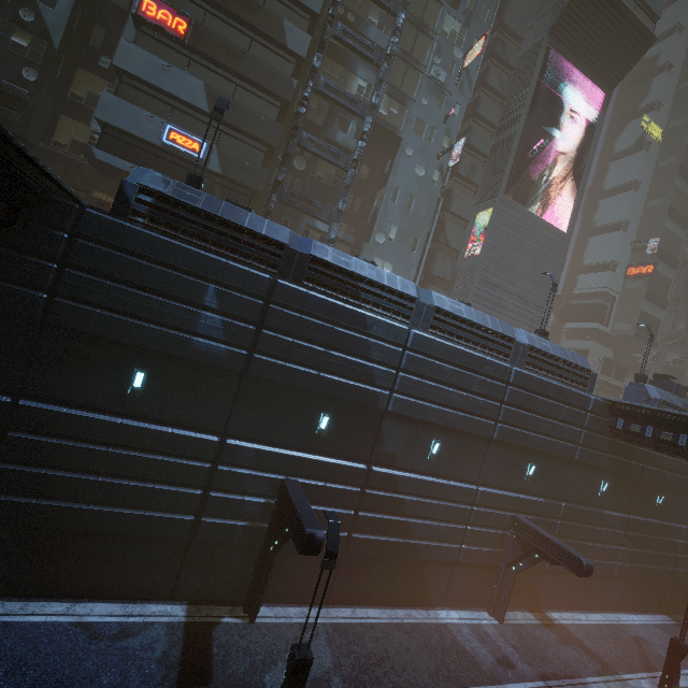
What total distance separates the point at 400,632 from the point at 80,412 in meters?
14.5

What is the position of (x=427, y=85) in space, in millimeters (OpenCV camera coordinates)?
(6789, -21067, 28031)

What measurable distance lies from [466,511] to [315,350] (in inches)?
418

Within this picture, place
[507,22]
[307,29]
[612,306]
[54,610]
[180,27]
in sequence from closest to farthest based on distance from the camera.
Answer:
[54,610] → [180,27] → [307,29] → [507,22] → [612,306]

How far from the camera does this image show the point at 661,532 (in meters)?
21.8

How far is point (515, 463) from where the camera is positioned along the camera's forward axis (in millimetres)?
17328

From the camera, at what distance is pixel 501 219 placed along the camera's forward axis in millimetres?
29703

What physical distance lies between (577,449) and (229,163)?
1007 inches

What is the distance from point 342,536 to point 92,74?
94.3 feet

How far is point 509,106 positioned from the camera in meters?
31.8

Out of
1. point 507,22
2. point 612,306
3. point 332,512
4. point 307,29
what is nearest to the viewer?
point 332,512

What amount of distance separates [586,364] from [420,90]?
24443 millimetres

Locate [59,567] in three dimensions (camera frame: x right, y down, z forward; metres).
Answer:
(-8.94, 7.02, 10.82)

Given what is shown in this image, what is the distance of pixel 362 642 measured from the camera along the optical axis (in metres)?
12.8

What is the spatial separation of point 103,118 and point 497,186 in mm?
28630

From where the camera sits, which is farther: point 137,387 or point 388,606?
point 388,606

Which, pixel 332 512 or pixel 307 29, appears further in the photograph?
pixel 307 29

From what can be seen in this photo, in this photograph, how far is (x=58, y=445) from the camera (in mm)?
10430

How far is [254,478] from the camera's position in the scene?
12.6m

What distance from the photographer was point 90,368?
10766 millimetres

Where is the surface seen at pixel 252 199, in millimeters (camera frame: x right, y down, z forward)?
(-6066, -9542, 22703)

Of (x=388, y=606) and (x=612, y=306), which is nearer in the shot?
(x=388, y=606)

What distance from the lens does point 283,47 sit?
21.3 meters
